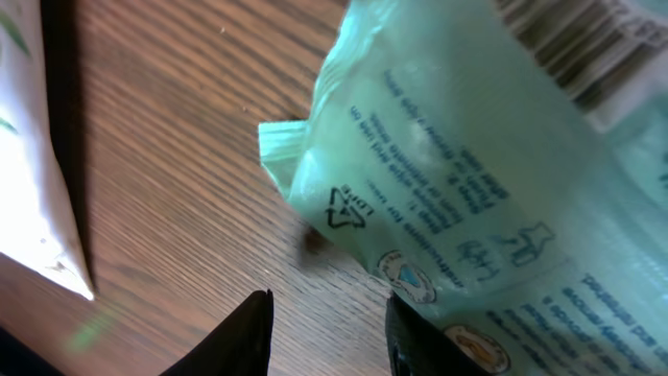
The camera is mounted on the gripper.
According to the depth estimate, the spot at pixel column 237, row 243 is 111 mm from the camera.
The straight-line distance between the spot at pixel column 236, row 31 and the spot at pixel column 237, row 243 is 65 mm.
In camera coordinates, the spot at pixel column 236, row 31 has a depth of 78 mm.
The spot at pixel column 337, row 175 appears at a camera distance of 71 mm.
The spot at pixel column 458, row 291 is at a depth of 68 mm.
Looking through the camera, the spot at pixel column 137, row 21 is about 87 mm away.
